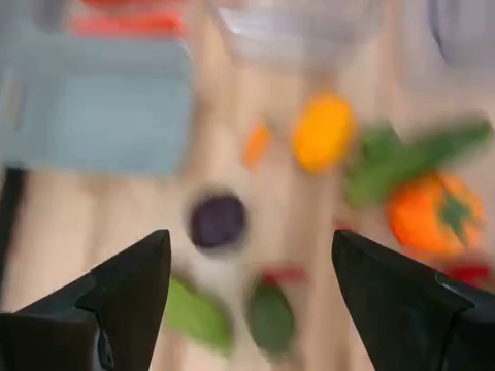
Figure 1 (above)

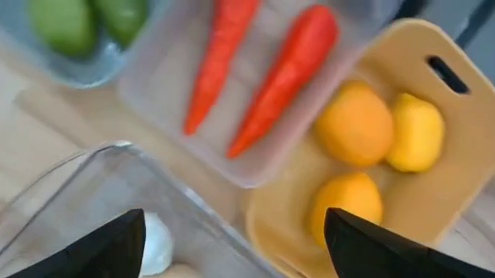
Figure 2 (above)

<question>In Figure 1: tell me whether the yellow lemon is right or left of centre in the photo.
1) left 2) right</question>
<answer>2) right</answer>
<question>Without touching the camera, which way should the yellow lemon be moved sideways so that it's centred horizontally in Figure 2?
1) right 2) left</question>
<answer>2) left</answer>
